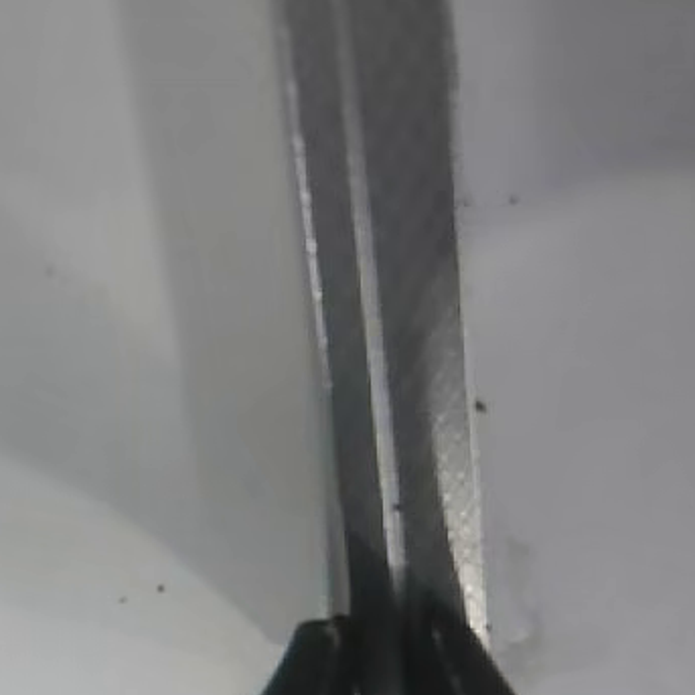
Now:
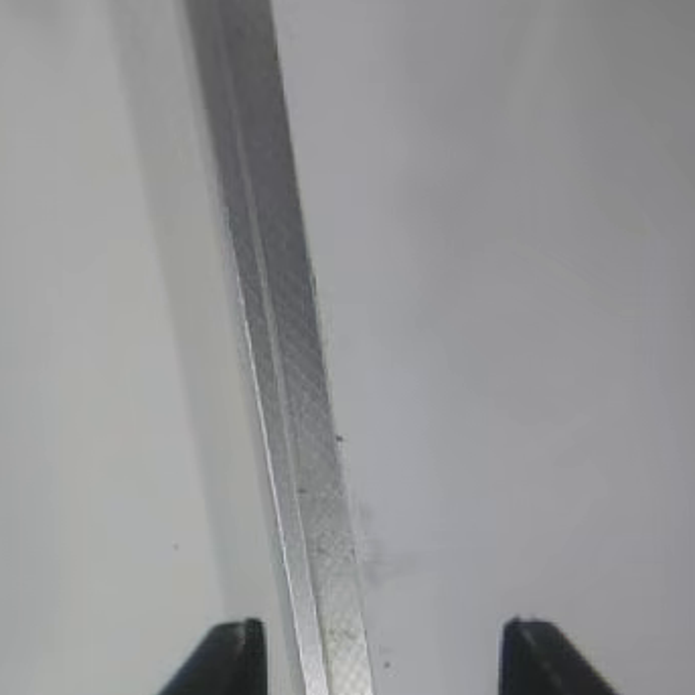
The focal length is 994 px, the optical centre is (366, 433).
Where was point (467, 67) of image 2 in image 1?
out of view
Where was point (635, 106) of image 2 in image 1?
out of view
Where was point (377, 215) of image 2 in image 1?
out of view
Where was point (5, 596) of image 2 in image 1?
out of view
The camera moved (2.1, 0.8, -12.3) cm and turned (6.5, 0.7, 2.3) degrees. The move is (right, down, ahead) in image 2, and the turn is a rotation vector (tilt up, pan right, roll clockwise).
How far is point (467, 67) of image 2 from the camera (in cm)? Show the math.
In image 1: out of view, so can't triangulate
Estimated depth ≈ 24.9 cm
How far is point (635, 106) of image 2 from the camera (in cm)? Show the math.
In image 1: out of view, so can't triangulate
Estimated depth ≈ 25.7 cm
